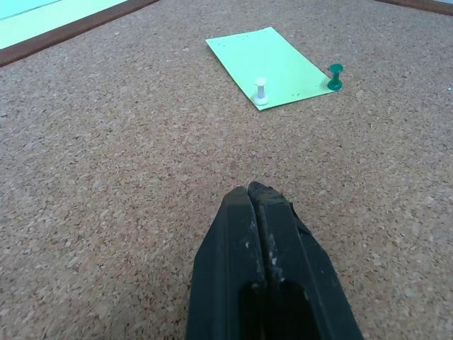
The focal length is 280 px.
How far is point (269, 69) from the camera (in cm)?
16.8
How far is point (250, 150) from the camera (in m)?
0.125
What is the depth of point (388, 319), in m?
0.082
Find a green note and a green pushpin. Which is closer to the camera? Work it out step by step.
Green note: pixel (250, 56), depth ≈ 17.8 cm
Green pushpin: pixel (335, 84), depth ≈ 15.2 cm
Comparison: 15.2 < 17.8
Closer to the camera: green pushpin
